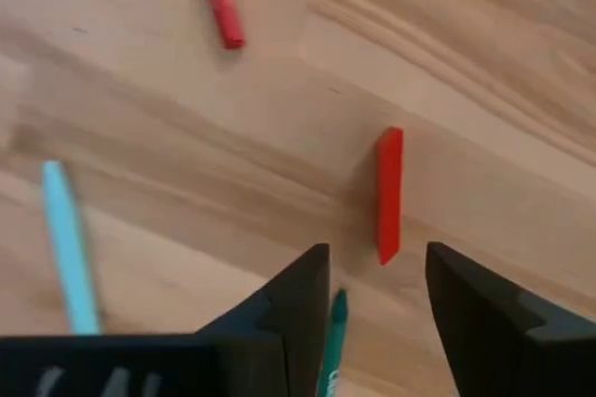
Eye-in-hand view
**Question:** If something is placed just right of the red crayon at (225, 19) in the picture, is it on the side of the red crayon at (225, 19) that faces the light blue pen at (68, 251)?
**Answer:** no

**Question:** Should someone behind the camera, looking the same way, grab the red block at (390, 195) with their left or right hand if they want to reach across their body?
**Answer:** left

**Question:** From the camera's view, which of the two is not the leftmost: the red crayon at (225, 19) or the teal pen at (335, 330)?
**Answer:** the teal pen

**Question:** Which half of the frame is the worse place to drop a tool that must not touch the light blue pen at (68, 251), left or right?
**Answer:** left

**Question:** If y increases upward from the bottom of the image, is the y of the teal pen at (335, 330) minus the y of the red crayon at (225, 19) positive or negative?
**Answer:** negative

